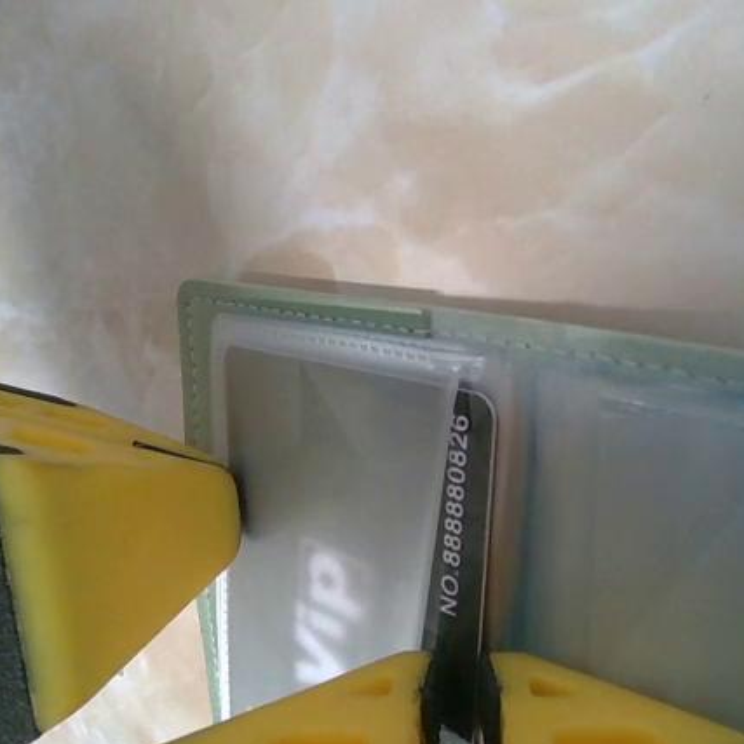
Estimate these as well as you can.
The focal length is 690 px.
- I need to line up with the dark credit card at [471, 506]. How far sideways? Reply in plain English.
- Estimate: 1 millimetre right.
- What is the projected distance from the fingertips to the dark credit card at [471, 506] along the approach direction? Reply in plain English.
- Estimated 7 millimetres.
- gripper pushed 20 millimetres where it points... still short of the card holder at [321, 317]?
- yes
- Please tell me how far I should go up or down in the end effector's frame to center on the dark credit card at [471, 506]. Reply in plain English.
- It's 24 millimetres up.
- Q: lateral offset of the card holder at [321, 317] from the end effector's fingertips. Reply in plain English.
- It comes to 22 millimetres left.
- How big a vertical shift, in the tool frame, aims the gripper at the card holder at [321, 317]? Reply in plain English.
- Nudge it 41 millimetres up.
